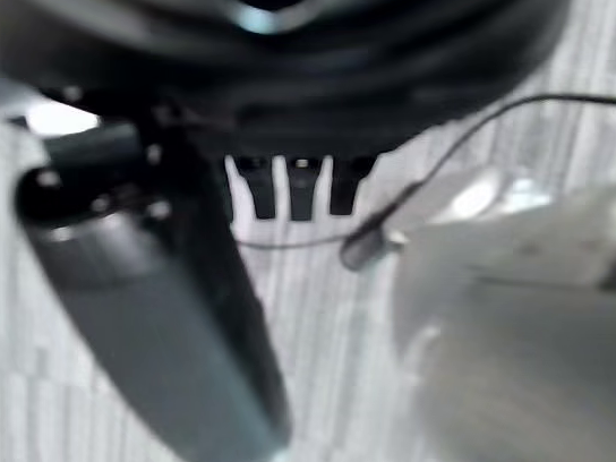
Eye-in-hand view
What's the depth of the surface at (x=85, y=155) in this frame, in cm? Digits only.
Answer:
6.2
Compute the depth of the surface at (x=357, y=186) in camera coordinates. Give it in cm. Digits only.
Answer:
12.8
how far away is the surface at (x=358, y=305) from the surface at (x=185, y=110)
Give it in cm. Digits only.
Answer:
62.4
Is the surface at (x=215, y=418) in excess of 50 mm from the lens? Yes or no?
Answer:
Yes
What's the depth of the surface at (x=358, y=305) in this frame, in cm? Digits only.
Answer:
65.1
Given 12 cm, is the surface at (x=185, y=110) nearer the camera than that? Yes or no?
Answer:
Yes
